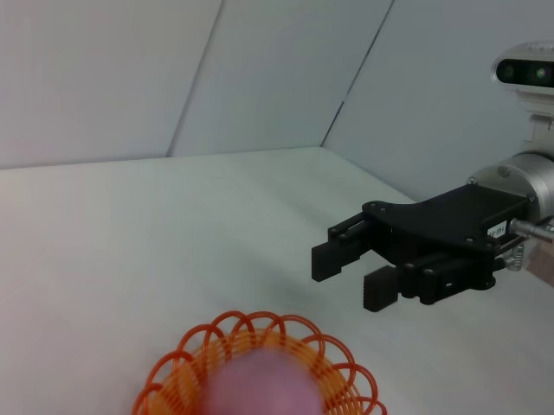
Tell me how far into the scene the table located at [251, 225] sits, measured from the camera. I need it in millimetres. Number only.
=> 586
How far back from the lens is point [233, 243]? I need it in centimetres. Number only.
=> 53.5
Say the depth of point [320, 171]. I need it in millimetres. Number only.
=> 846
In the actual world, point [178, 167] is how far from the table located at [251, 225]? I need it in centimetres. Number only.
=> 12.7
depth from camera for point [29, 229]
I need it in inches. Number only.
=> 16.9
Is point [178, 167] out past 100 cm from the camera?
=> No
